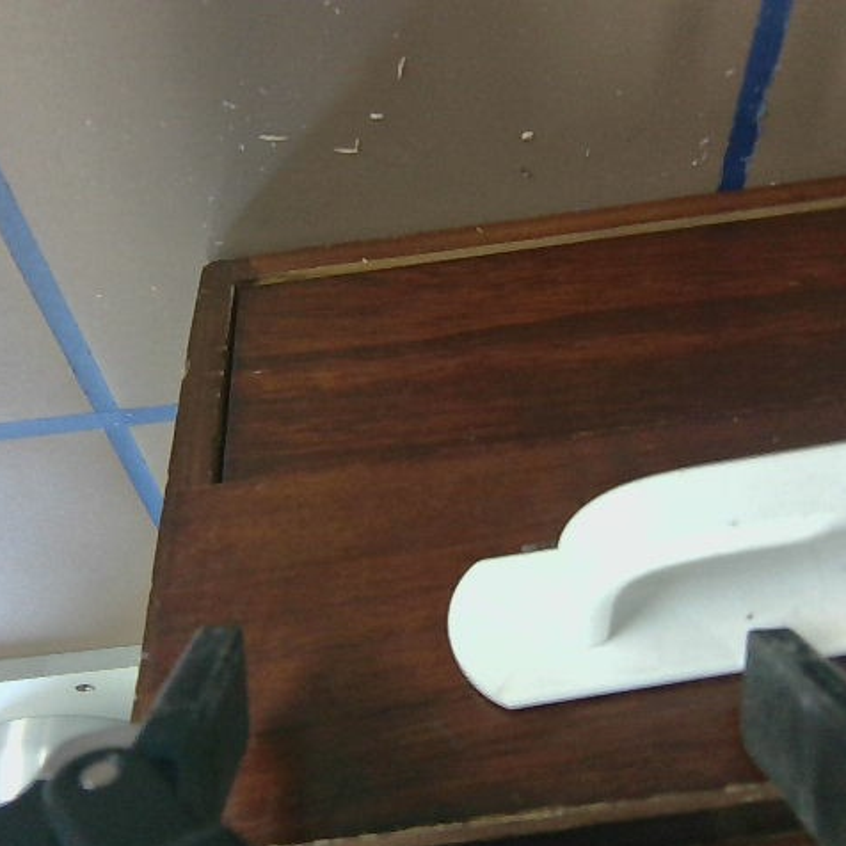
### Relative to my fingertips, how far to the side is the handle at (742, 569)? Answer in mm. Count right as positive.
46

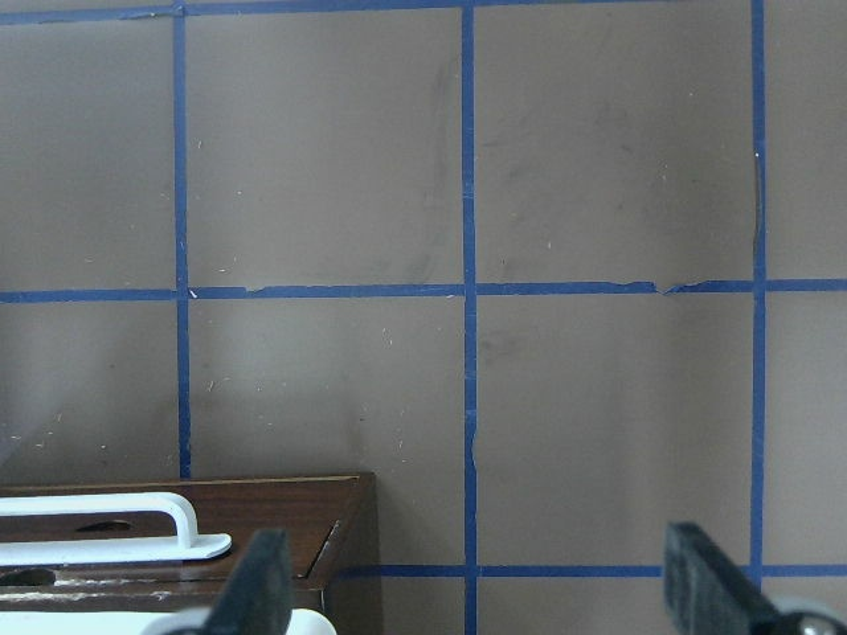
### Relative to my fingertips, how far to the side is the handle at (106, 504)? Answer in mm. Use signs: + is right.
-221

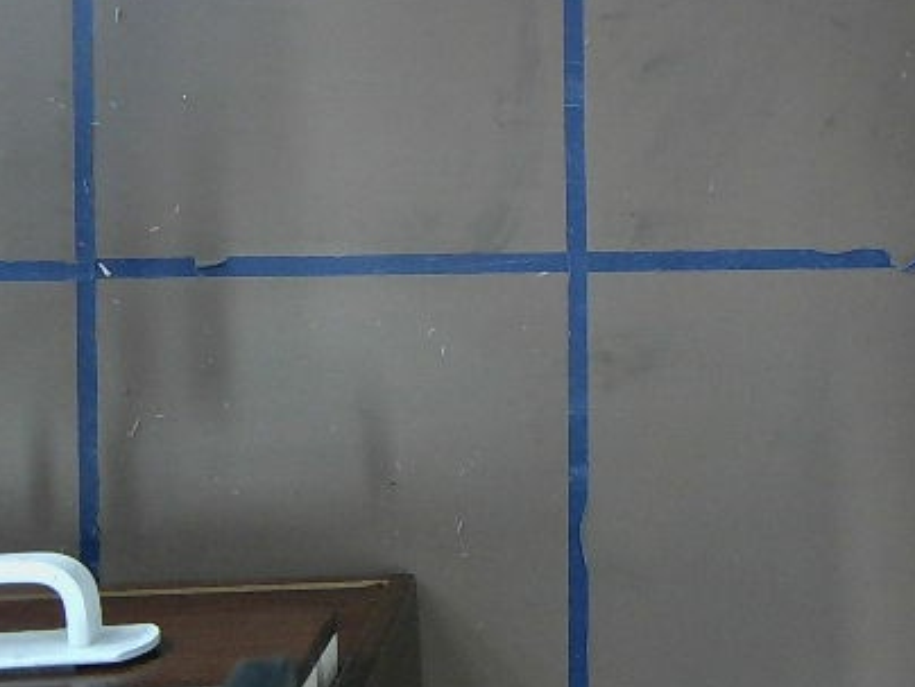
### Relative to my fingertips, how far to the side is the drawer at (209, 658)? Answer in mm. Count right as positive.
-142

